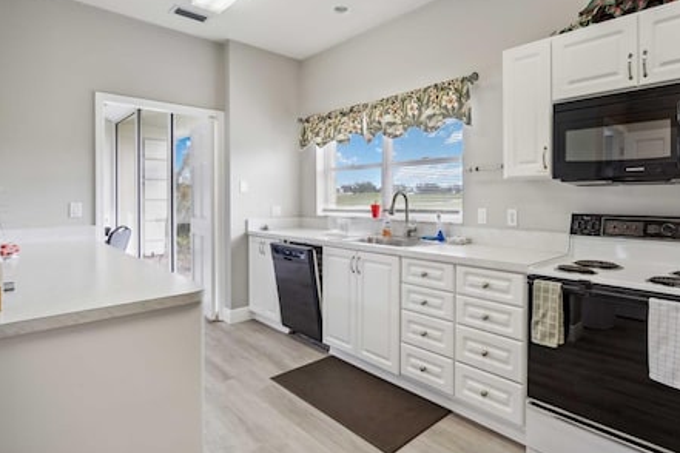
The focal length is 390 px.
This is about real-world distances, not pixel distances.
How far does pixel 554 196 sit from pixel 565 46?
0.89 meters

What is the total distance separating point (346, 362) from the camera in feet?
10.3

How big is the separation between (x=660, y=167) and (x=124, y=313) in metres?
2.26

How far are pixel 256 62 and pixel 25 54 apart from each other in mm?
1840

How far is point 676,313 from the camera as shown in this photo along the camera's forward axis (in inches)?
53.0

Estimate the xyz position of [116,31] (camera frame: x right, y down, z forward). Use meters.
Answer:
(-1.91, -1.72, 3.57)

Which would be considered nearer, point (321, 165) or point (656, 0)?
point (656, 0)

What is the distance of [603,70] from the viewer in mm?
1776

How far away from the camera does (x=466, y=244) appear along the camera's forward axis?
269cm

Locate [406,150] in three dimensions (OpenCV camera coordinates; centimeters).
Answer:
(63, -71, 346)

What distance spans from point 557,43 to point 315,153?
289 centimetres

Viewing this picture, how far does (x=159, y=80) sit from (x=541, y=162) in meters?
3.46

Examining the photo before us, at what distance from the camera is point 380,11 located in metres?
3.21

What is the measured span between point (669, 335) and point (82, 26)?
14.6 feet

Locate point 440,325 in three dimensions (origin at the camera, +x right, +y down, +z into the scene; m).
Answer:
(0.62, 0.59, 2.33)

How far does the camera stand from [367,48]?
3620 millimetres

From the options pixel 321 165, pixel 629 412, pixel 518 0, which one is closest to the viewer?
pixel 629 412

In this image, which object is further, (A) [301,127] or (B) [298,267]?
(A) [301,127]

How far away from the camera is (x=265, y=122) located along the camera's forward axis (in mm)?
4335

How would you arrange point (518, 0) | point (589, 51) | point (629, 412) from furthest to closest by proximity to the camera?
point (518, 0) > point (589, 51) > point (629, 412)

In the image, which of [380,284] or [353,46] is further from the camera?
[353,46]

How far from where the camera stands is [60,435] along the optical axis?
1377mm

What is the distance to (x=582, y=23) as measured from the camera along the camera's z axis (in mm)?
1891
